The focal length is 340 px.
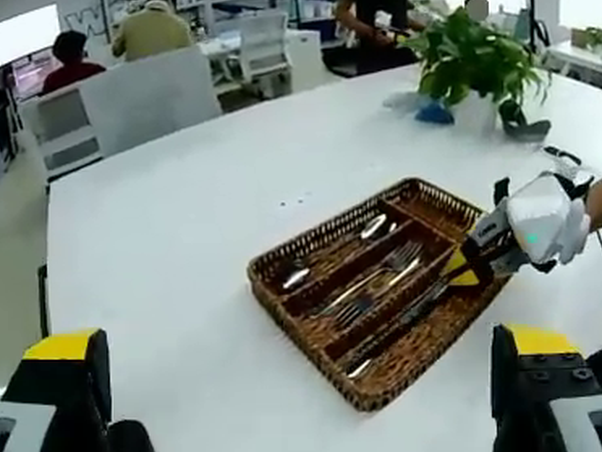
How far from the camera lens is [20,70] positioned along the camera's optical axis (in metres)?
1.868

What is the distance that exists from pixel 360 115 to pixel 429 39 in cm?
32.4

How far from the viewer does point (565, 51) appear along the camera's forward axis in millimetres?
2270

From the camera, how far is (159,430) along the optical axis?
313 millimetres

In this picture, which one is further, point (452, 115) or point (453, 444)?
point (452, 115)

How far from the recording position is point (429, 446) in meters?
0.284

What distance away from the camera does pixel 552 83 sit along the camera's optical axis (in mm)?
1277

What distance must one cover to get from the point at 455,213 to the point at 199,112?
0.913 meters

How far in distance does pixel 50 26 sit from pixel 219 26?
3.127 meters

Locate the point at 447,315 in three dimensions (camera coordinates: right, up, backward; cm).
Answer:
(19.2, -12.1, -41.2)

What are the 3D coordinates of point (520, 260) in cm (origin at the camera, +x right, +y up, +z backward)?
(24.7, -4.5, -32.8)

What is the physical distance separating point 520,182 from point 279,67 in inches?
99.10

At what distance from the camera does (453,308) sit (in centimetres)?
41.9

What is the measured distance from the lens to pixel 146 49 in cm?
180.1

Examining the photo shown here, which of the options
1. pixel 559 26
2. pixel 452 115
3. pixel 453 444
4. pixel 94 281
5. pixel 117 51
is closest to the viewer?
pixel 453 444

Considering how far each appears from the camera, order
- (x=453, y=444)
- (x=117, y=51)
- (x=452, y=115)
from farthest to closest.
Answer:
(x=117, y=51), (x=452, y=115), (x=453, y=444)

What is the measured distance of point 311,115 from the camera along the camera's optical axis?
3.335 feet

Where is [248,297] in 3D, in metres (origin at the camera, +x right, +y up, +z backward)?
(-0.073, -0.102, -0.474)

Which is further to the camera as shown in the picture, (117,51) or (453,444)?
(117,51)

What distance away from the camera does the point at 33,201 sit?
2342 mm

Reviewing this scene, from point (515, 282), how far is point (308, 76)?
9.471ft

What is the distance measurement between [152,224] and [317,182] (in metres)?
0.347
